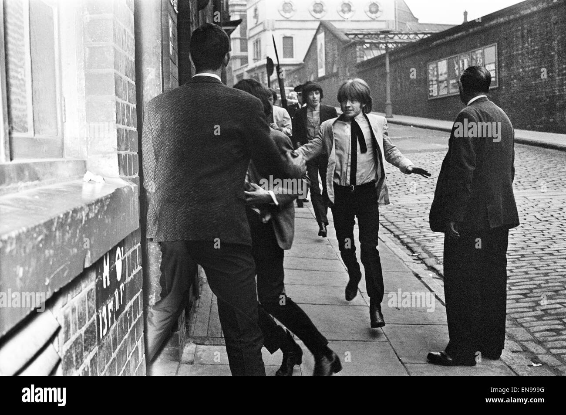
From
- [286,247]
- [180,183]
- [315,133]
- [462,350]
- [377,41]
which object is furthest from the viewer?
[377,41]

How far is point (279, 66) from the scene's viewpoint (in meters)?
8.66

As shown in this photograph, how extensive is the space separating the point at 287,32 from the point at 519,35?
45282 mm

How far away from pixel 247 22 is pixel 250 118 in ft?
227

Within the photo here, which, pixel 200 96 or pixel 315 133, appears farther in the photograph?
pixel 315 133

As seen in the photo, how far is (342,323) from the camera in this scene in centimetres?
520

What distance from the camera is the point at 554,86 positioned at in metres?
19.0

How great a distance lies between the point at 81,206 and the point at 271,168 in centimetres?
104

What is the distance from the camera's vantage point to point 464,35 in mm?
24188

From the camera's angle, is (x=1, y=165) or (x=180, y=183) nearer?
(x=1, y=165)

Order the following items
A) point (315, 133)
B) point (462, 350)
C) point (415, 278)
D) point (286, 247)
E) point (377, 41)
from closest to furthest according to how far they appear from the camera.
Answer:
point (286, 247) < point (462, 350) < point (415, 278) < point (315, 133) < point (377, 41)

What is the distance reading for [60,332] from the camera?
6.49 ft

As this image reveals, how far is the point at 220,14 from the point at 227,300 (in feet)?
24.7

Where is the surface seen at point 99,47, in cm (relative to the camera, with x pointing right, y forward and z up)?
(-77, 275, 66)

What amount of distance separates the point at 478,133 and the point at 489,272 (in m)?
0.93

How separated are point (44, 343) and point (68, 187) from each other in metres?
0.78

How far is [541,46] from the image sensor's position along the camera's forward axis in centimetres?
1950

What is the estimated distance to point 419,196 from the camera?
1117 cm

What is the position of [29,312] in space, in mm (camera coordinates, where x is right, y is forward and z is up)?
(-643, 1676, -266)

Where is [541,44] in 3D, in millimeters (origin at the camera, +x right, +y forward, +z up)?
(7638, 19500, 4807)

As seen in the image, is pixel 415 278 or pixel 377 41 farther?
pixel 377 41

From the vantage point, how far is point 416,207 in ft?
33.7

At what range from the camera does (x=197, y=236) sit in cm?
275
